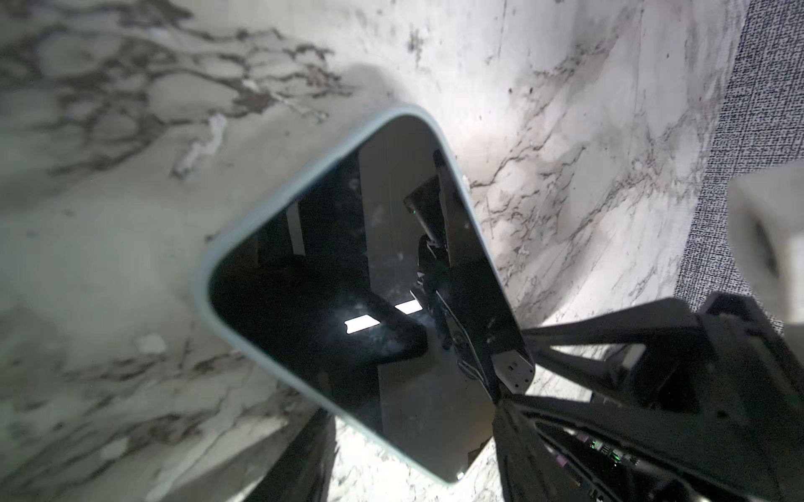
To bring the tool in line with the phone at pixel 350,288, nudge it left.
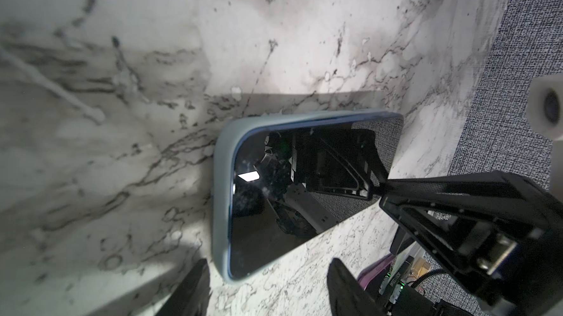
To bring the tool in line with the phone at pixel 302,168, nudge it right.
